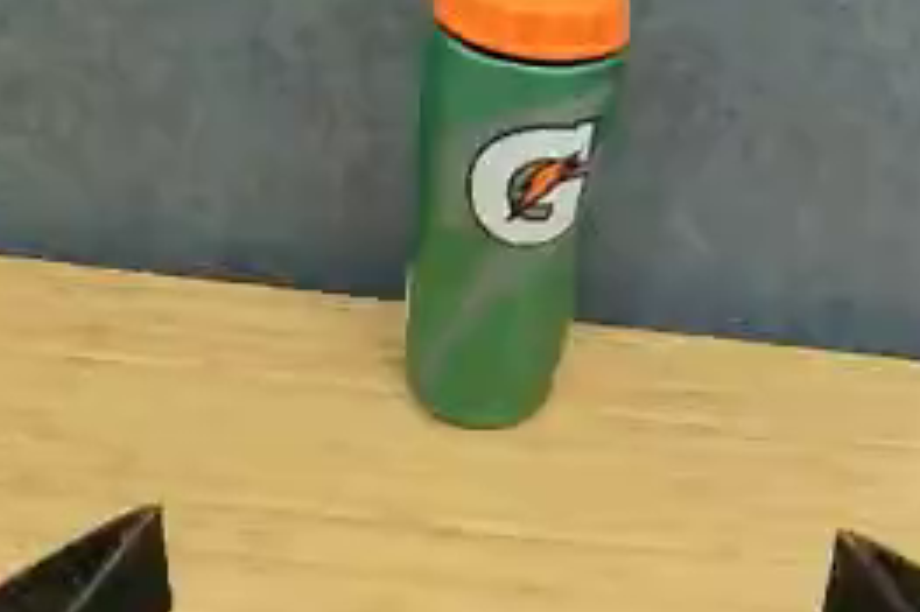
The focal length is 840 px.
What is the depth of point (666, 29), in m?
0.39
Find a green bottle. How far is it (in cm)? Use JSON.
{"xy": [526, 47], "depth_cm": 27.8}
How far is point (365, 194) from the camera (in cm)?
45.6
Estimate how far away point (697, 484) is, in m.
0.40
